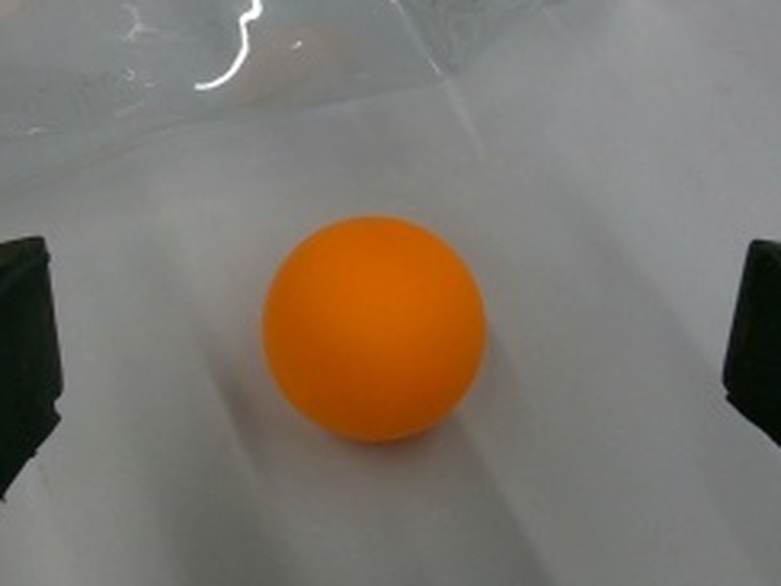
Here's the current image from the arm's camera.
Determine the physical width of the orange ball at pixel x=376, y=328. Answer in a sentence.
A grasp on the orange ball at pixel x=376, y=328 requires a jaw opening of about 1.5 inches.
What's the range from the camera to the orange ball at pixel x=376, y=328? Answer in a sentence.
Relative to the camera, the orange ball at pixel x=376, y=328 sits at a depth of 4.4 inches.
